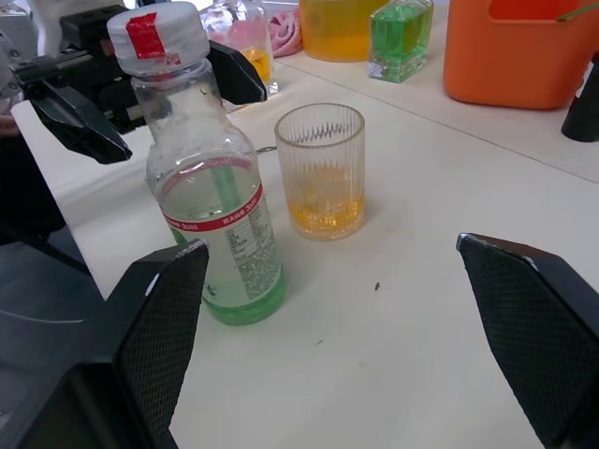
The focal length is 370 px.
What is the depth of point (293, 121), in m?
0.291
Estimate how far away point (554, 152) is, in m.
0.369
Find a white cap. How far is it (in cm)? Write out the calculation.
Position in the image: (159, 37)
Edge pixels: (115, 51), (201, 24)
Apparent size = √((201 - 115)² + (51 - 24)²) = 90 px
Physical size ≈ 3.7 cm
Distance from the camera = focal length × physical size / apparent size = 370 × 3.7 / 90 = 15.2 cm
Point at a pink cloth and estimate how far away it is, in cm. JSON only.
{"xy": [284, 27], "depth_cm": 63.7}
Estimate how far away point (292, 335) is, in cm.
24.9
